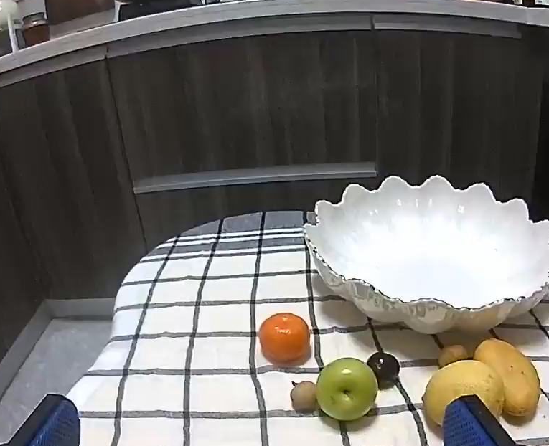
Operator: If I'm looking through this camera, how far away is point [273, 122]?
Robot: 0.985 m.
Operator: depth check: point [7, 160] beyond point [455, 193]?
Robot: Yes.
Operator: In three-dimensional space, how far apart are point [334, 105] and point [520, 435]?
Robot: About 0.809 m apart.
